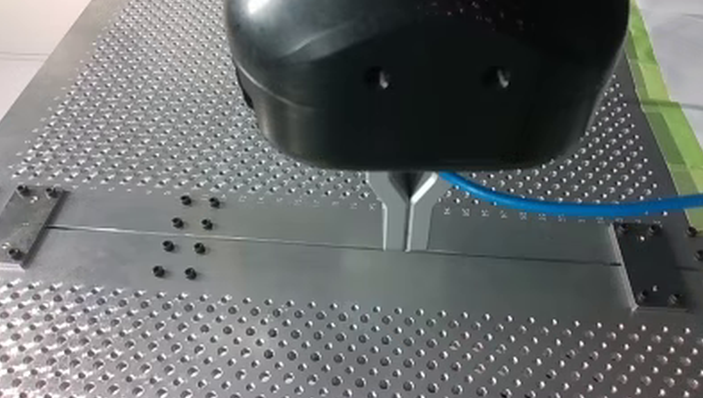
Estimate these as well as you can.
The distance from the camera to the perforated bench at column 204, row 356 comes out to 46 cm.
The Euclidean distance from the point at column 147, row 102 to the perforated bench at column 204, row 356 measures 36 cm.
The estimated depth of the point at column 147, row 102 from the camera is 69 cm.
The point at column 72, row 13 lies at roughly 171 cm from the camera.
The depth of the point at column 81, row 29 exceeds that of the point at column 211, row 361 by 33 cm.
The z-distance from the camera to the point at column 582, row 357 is 46 cm.
